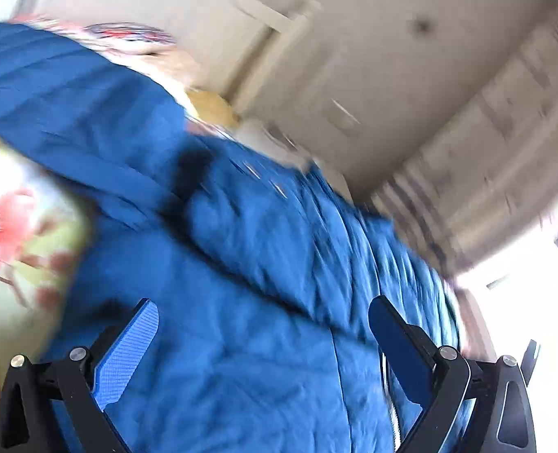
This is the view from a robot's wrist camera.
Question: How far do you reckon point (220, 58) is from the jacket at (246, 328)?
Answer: I get 1031 mm.

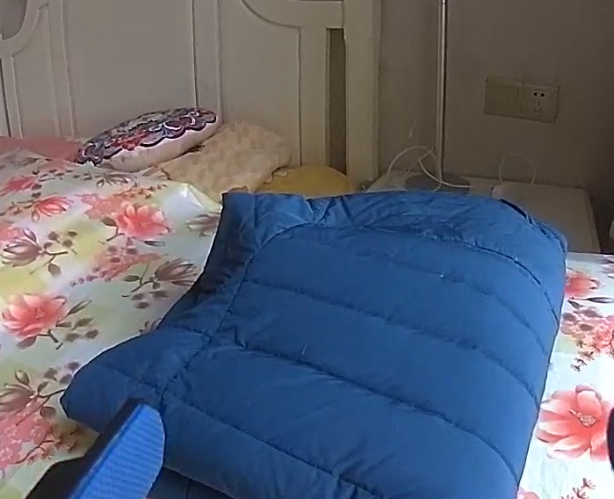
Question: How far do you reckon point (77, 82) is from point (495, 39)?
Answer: I get 1376 mm.

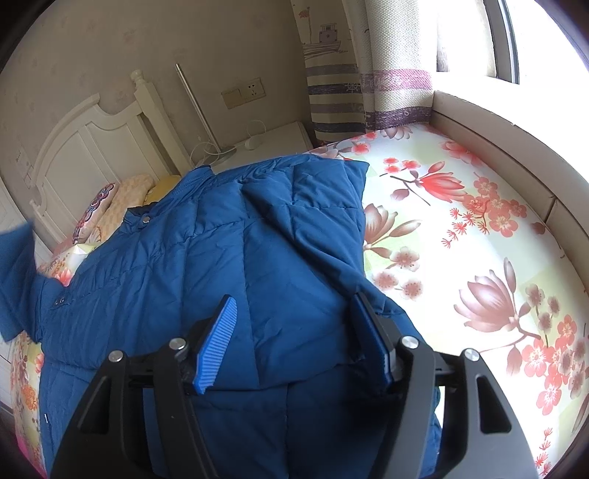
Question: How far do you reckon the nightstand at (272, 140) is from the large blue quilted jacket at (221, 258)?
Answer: I get 765 mm.

